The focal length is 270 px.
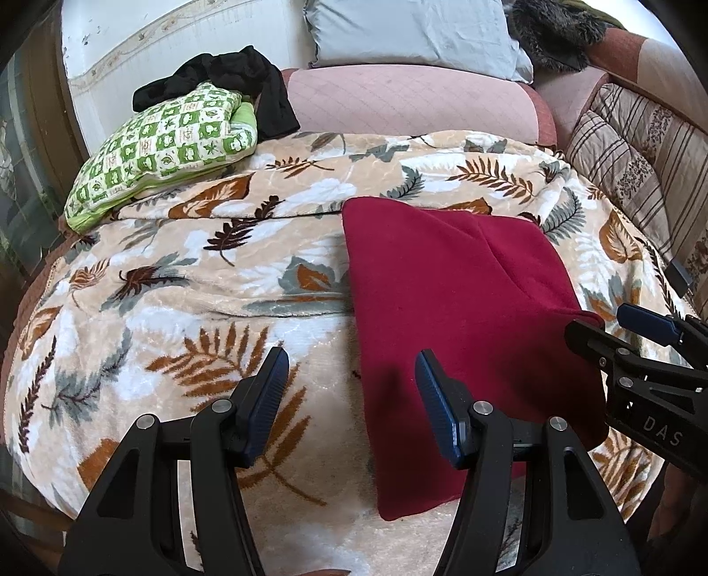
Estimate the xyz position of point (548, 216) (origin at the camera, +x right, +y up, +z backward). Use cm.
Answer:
(32.0, 12.0, -34.3)

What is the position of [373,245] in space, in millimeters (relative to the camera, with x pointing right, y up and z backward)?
(18, 37, -218)

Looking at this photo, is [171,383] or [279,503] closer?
[279,503]

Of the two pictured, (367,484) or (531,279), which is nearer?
(367,484)

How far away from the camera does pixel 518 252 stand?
20.1 centimetres

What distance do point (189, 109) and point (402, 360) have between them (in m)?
0.58

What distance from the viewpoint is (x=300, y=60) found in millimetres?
593

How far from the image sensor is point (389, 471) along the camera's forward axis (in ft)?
0.41

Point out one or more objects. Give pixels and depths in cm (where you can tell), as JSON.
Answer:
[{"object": "dark red garment", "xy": [460, 319], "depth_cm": 16.8}, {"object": "leaf-patterned blanket", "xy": [186, 283], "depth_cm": 27.7}, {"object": "grey pillow", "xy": [411, 31]}, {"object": "green checked pillow", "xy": [168, 146], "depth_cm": 38.0}, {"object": "pink bolster", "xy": [407, 102], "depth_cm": 48.9}, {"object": "black garment", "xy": [248, 84], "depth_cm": 47.9}]

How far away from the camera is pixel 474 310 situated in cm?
17.1

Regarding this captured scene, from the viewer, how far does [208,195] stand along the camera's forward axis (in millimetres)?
420

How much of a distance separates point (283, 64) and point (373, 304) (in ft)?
2.75

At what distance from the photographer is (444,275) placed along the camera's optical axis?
193mm

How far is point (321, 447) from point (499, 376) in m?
0.13

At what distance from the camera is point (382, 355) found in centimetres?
16.0

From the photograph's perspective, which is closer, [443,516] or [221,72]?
[443,516]

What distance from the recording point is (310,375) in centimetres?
20.5

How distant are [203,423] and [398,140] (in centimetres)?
59.7
